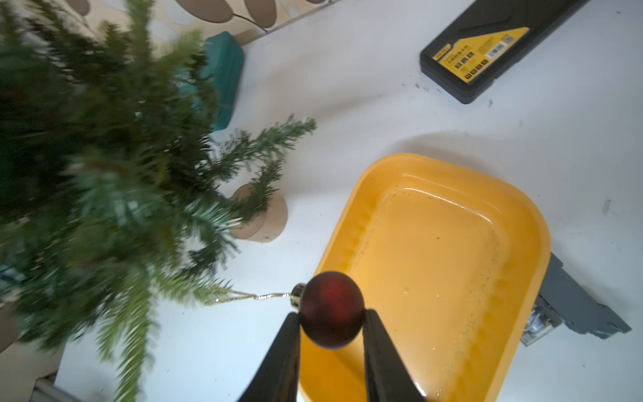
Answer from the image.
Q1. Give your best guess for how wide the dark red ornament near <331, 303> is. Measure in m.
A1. 0.03 m or so.

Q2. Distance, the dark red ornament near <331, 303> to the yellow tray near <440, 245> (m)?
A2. It's about 0.20 m.

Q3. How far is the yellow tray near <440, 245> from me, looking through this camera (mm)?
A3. Somewhere near 251 mm.

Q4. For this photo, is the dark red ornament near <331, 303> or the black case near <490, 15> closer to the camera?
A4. Going with the dark red ornament.

